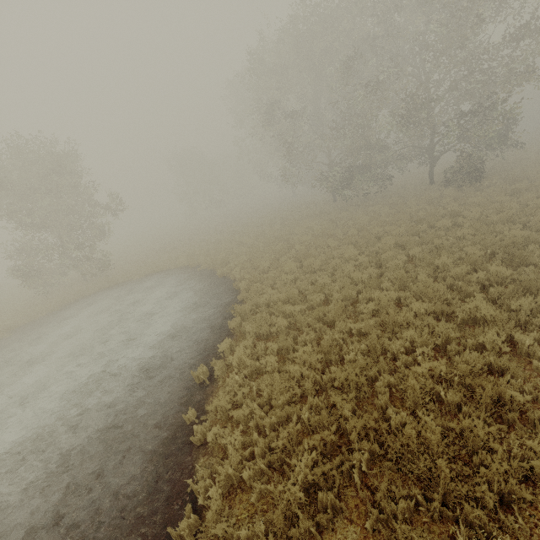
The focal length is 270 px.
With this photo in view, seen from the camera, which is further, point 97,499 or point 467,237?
point 467,237

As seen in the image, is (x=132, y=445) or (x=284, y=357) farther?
(x=284, y=357)

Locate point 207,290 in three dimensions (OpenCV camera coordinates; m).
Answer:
(-3.36, 1.11, 14.45)

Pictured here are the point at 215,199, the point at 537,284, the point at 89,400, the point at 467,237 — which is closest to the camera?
the point at 537,284

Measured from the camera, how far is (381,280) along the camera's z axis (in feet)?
31.2

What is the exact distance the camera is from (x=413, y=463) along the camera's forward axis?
4.12m

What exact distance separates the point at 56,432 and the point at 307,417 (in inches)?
273

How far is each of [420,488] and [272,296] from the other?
6801mm

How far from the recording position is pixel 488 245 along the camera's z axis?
983cm

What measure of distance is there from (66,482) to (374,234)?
584 inches

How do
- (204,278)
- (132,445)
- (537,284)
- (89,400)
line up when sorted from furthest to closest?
(204,278), (89,400), (537,284), (132,445)

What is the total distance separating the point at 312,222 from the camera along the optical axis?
20719mm

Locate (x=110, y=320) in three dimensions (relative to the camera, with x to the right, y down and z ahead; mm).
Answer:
(-8380, 2645, 14227)

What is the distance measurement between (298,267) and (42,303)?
19578 mm

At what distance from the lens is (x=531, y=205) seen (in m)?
12.2

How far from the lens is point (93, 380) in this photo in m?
9.22

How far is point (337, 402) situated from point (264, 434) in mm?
1606

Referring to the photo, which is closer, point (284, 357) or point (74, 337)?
point (284, 357)

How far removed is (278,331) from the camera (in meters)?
8.61

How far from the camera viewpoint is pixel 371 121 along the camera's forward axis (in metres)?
19.8
